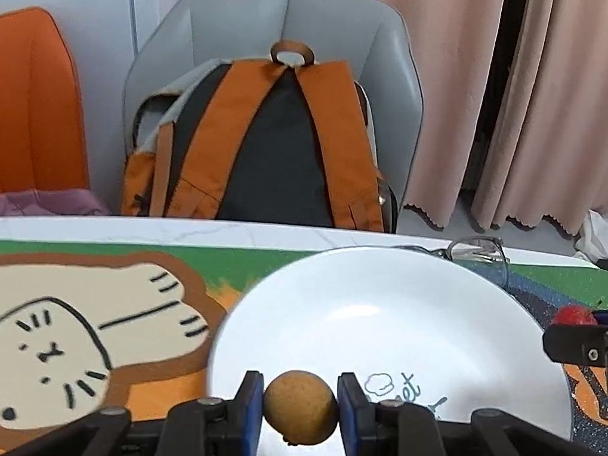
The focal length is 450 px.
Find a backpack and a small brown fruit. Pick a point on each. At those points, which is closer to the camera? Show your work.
Backpack: pixel (271, 142), depth ≈ 56.6 cm
Small brown fruit: pixel (298, 400), depth ≈ 14.5 cm
Depths: 14.5 < 56.6
Closer to the camera: small brown fruit
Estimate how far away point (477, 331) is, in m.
0.280
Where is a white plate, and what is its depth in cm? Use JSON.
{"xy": [424, 330], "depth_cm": 29.0}
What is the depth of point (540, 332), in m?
0.254
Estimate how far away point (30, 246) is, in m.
0.351
